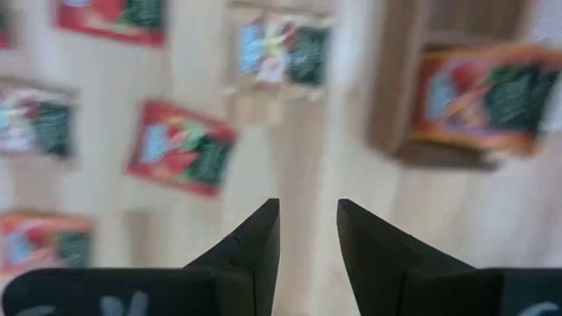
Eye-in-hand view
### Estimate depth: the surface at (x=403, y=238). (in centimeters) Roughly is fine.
Roughly 7 cm.

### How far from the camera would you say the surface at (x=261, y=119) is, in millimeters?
Roughly 236 mm.

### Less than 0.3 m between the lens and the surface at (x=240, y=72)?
Yep.

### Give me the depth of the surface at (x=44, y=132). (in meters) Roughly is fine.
Roughly 0.22 m.

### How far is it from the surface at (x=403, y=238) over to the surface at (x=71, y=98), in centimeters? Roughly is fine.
Roughly 25 cm.

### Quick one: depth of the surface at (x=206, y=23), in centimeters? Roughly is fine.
Roughly 21 cm.

